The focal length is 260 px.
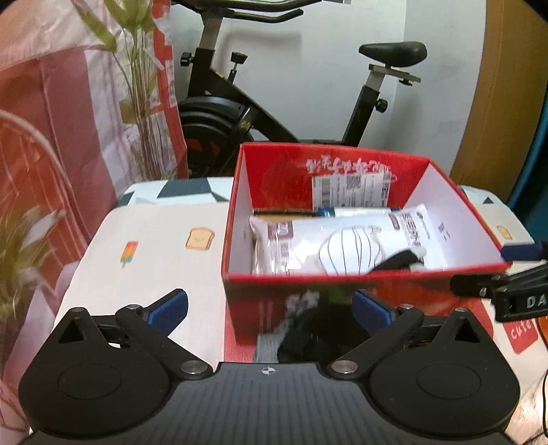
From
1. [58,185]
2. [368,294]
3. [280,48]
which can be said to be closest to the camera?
[368,294]

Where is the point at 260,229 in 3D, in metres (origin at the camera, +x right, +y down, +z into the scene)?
(-0.013, 0.005, 0.301)

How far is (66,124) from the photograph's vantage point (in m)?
0.244

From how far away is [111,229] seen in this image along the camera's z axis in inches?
14.27

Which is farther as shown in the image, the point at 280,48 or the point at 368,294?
the point at 280,48

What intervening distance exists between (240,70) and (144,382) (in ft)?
3.518

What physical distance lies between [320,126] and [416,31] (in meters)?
0.633

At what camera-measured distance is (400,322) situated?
0.252ft

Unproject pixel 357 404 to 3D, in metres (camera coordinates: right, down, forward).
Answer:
(0.019, 0.040, 0.043)

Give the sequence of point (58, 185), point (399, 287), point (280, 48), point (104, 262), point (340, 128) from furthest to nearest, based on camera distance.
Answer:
1. point (340, 128)
2. point (280, 48)
3. point (104, 262)
4. point (58, 185)
5. point (399, 287)

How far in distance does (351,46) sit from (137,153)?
0.919 metres

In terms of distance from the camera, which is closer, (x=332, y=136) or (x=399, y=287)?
(x=399, y=287)

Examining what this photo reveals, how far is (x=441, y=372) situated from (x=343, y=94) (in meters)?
1.129

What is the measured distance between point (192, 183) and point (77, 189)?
0.751 feet

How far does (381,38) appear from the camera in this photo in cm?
77.4

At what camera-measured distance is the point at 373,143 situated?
1091mm

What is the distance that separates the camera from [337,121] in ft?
3.413

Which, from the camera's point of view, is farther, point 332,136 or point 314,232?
point 332,136

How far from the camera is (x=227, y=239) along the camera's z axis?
0.192 meters

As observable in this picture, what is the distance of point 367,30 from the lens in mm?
758

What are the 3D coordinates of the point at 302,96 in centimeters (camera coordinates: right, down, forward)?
(13.0, -54.5, 96.7)

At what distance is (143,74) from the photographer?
42.1 centimetres

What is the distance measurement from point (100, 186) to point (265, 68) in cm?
81.9
